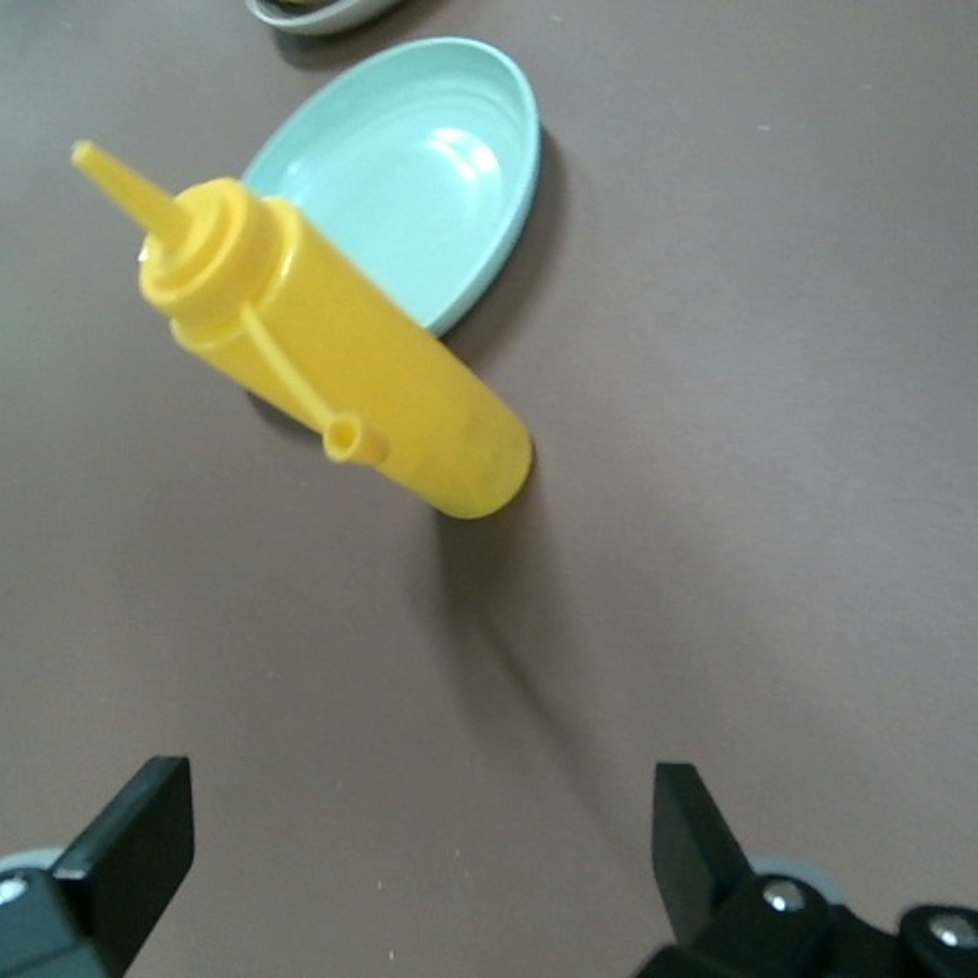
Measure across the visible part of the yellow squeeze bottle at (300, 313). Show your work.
Actual span ≈ 4.5 cm
Edges: (238, 381), (349, 262)
Span in the image = √((349 - 238)² + (381 - 262)²) = 163 px
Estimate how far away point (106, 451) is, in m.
0.457
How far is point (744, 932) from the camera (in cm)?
9.7
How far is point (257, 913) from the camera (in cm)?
29.4
